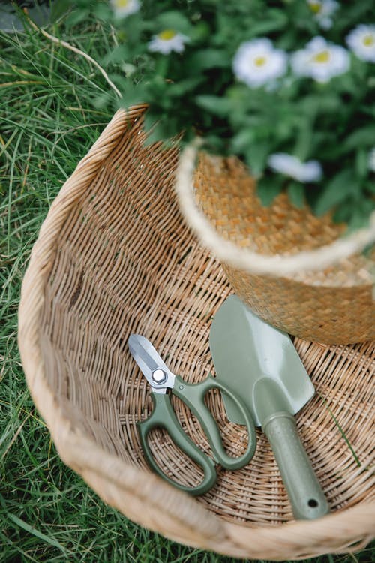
[request] Please tell me the depth of the green trowel at (268, 394) as seen from the camera. I need it in cm. Answer in JSON.
[reply] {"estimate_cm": 93.3}
[request] Estimate how far the green trowel at (268, 394) lies from the green scissor handle at (180, 440) in the physical scene. I need it in cm. Answer in JSON.
[reply] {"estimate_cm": 10.3}
[request] I'd like to know the distance between the scissor blade at (149, 360) and the white daisy flower at (320, 60). I need it in cm. Answer in JSON.
[reply] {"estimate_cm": 41.6}
[request] Can you tell how far the trowel handle at (295, 468) is from the camera (cm)? Answer in JSON.
[reply] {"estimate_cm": 86.0}
[request] Q: distance between the trowel handle at (295, 468) and point (55, 334) (cm)? Answer in JSON.
[reply] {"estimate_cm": 26.7}
[request] Can you estimate how far point (95, 229) is from the garden scissors at (196, 407) (cm)? Answer in JSON.
[reply] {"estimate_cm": 21.6}
[request] I wonder if the white daisy flower at (320, 60) is further away from the camera than the garden scissors. Answer in JSON.
[reply] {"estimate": false}
